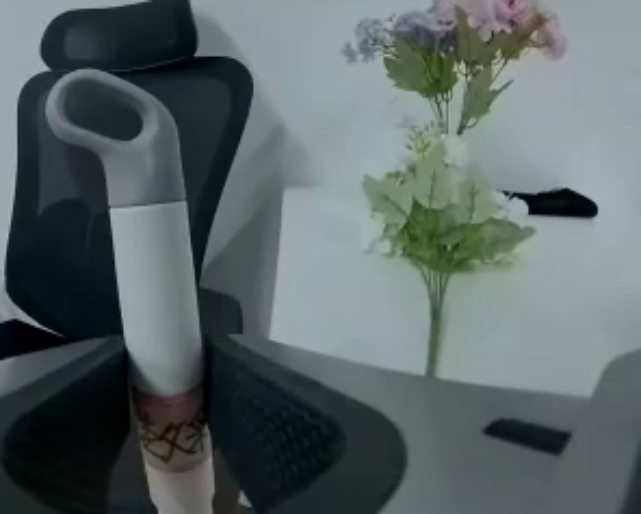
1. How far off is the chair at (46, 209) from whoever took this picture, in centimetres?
49.4 cm
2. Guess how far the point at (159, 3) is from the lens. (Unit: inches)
17.5 in
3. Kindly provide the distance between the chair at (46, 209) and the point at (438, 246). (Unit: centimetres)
67.3 cm
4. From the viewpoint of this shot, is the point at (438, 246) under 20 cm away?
No
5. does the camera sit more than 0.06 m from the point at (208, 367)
Yes
